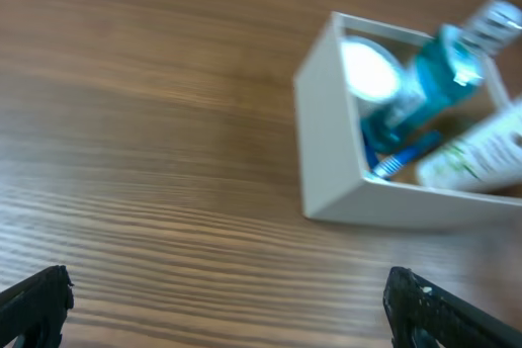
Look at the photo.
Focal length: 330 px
Say whether the Pantene tube at (502,152) is left of the gripper.
no
What is the remaining forward travel for the fingers to reach the Pantene tube at (502,152)?
The Pantene tube at (502,152): 184 mm.
